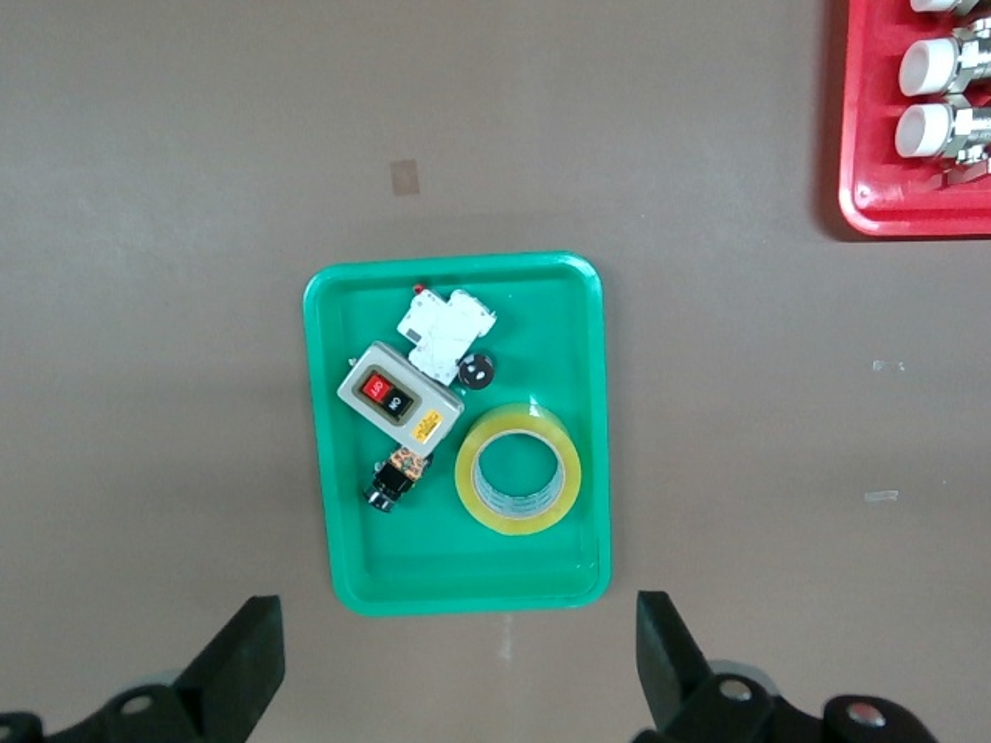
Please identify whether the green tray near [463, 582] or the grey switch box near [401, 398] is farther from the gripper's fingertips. the green tray
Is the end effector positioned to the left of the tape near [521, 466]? yep
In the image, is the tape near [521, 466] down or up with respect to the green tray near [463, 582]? up
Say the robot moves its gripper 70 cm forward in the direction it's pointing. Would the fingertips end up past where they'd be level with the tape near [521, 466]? yep
